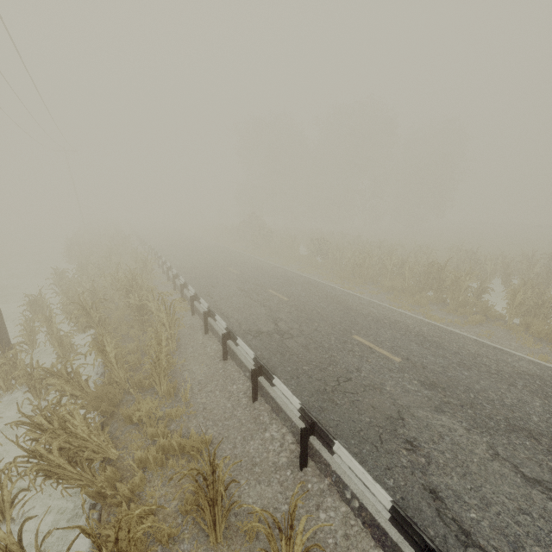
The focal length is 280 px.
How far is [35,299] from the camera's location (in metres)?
11.6

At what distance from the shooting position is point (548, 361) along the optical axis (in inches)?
322

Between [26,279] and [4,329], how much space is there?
13.8 metres

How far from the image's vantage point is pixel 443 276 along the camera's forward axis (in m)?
13.4

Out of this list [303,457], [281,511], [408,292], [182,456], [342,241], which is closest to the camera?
[281,511]

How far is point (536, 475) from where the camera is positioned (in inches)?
177

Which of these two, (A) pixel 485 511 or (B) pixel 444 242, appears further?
(B) pixel 444 242

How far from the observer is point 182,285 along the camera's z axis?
42.8 ft

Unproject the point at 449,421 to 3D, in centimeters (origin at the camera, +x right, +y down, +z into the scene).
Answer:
(354, 296, 563)

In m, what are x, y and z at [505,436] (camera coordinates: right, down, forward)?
(4.37, 3.06, 5.24)

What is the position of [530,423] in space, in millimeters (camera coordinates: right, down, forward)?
(5101, 2971, 5543)

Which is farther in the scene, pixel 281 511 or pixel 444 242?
pixel 444 242

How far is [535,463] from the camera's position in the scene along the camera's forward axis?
4.71 metres

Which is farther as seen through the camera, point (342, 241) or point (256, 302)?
point (342, 241)

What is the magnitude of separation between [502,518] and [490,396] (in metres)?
3.03

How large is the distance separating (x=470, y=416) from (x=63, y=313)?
14259 millimetres

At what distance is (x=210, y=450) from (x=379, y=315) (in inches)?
318

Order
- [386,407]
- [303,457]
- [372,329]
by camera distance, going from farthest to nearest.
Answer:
[372,329]
[386,407]
[303,457]

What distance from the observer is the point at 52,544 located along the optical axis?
4.47 metres

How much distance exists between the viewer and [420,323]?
1033cm

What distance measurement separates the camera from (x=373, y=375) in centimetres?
712
